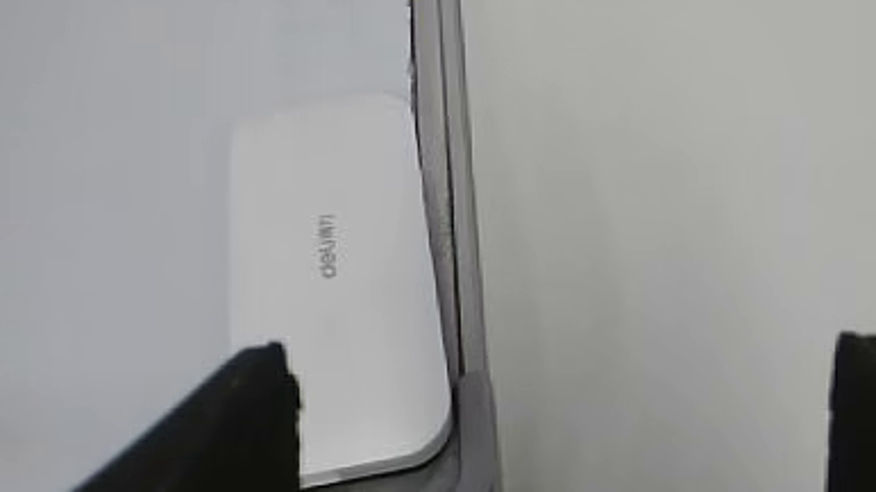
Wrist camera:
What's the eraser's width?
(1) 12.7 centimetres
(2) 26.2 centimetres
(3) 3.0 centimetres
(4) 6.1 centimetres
(4)
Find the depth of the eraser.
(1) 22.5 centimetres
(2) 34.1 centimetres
(2)
